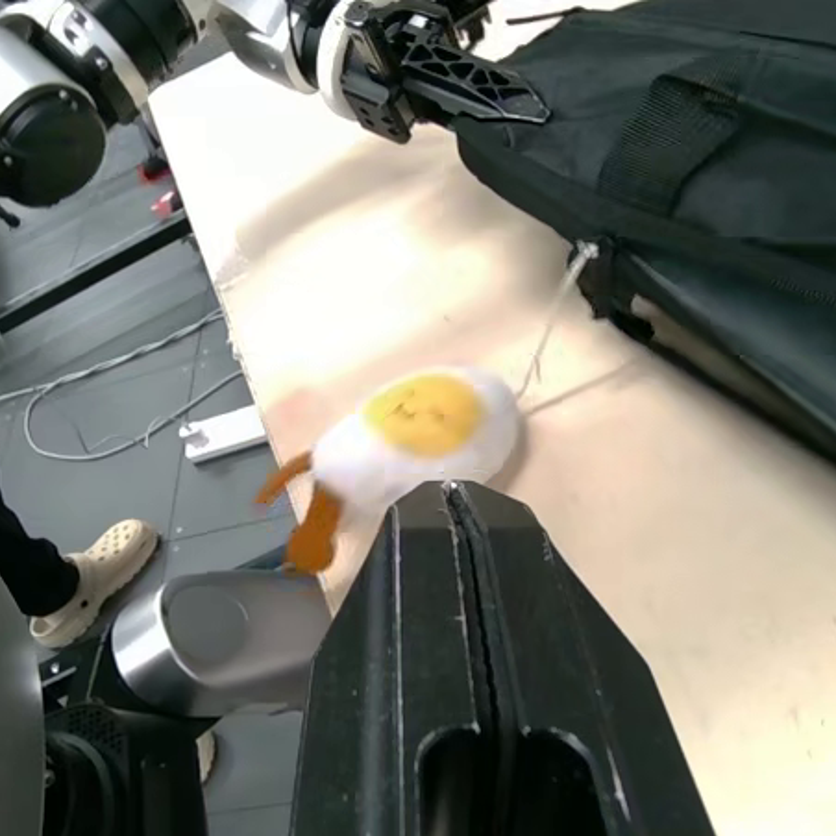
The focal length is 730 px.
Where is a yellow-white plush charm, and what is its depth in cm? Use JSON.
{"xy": [444, 424], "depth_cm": 28.1}
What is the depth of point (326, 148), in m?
0.51
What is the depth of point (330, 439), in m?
0.29
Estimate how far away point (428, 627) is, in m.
0.07
